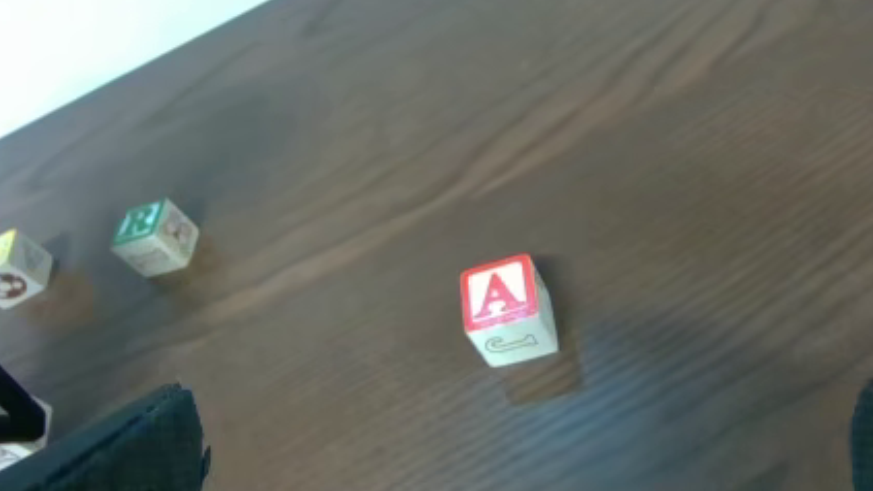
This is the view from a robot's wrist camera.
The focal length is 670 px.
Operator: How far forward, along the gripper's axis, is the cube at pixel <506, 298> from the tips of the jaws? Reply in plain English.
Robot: Approx. 14.7 centimeters.
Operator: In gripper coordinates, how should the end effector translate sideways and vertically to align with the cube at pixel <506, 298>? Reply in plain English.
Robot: Shift 0.5 centimeters to the left and 7.4 centimeters down.
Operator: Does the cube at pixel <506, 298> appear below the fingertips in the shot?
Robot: No.
